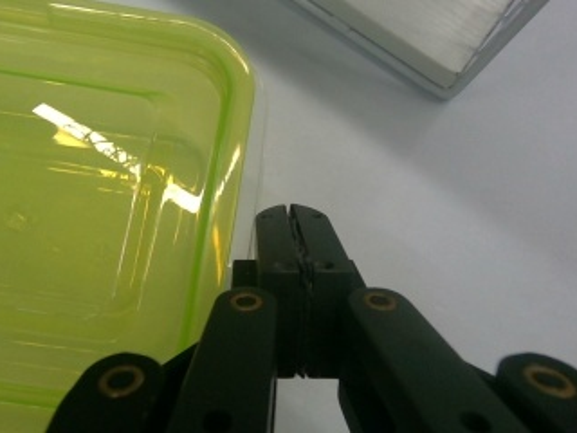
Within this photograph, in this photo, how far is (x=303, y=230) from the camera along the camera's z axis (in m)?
0.095

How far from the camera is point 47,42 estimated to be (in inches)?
6.30

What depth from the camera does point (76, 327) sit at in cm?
11.5

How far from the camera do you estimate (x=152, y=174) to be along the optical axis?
0.146m

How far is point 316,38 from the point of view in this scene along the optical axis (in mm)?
182

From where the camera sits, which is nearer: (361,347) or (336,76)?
(361,347)

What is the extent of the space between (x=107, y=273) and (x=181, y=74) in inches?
3.54

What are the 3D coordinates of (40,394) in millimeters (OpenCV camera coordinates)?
(-70, 50, 104)

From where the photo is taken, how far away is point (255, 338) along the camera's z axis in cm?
6.2

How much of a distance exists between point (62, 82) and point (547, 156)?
0.212m

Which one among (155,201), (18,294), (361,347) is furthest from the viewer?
(155,201)

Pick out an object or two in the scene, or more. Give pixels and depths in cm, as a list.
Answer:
- green container (44, 208): 13.1 cm

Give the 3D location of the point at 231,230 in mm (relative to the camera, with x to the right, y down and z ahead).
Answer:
(-21, 5, 141)

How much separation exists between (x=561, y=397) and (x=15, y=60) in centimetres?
20.3

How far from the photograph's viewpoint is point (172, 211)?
14.1 cm

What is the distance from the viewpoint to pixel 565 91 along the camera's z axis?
19.6 centimetres

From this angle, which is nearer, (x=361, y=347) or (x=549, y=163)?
(x=361, y=347)

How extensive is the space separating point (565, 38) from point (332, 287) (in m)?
0.208
